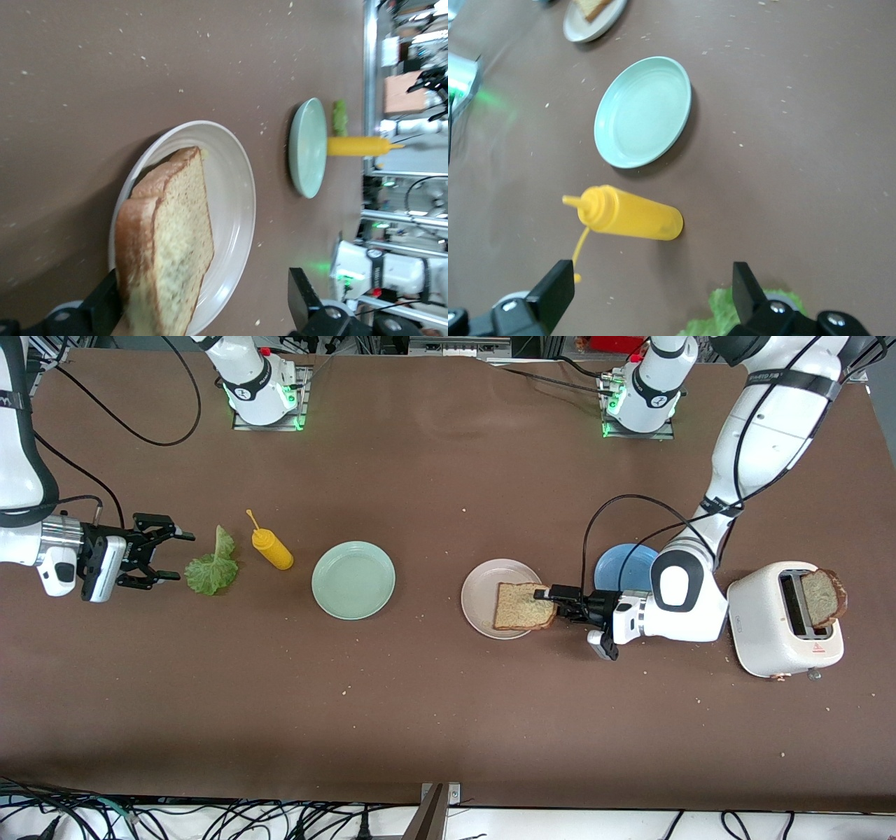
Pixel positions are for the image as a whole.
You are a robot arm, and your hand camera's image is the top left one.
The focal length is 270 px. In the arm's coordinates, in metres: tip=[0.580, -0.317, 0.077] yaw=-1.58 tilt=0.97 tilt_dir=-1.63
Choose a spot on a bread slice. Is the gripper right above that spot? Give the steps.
Bread slice: pixel (168, 239)
Going straight down, the gripper lands at: (180, 263)
Gap right in the picture: about -0.011 m
Gap up in the picture: about 0.021 m
Picture right, in the arm's axes = (cos(yaw), sin(yaw)) = (cos(-1.58), sin(-1.58)) = (-0.009, -1.000)
Picture up, in the arm's axes = (-sin(yaw), cos(yaw)) = (1.000, -0.009)
Move = gap right * picture right + gap up * picture up = -0.011 * (-0.009, -1.000) + 0.021 * (1.000, -0.009) = (0.021, 0.011) m
New position = tip + move = (0.580, -0.317) + (0.021, 0.011) = (0.601, -0.306) m
Length of the move = sqrt(0.021^2 + 0.011^2) = 0.024 m
Lined up (within 0.02 m)? 0.024 >= 0.02, so no
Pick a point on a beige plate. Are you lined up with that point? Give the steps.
Beige plate: pixel (234, 176)
Going straight down, the gripper lands at: (180, 263)
Gap right in the picture: about 0.140 m
Gap up in the picture: about 0.036 m
Picture right, in the arm's axes = (cos(yaw), sin(yaw)) = (cos(-1.58), sin(-1.58)) = (-0.009, -1.000)
Picture up, in the arm's axes = (-sin(yaw), cos(yaw)) = (1.000, -0.009)
Move = gap right * picture right + gap up * picture up = 0.140 * (-0.009, -1.000) + 0.036 * (1.000, -0.009) = (0.035, -0.140) m
New position = tip + move = (0.580, -0.317) + (0.035, -0.140) = (0.615, -0.457) m
Length of the move = sqrt(0.035^2 + (-0.140)^2) = 0.144 m
Lined up (within 0.02 m)? 0.144 >= 0.02, so no
